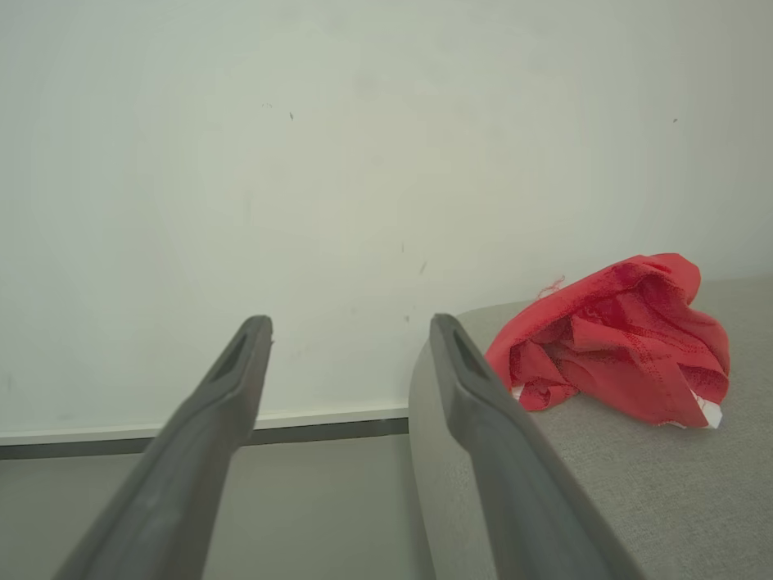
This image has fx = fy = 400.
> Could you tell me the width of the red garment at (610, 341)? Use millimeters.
roughly 106mm
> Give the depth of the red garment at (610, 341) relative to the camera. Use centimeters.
28.4cm, roughly.
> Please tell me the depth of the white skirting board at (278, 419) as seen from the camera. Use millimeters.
It's roughly 760mm from the lens.
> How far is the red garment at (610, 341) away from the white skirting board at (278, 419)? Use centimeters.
Just about 61.2cm.
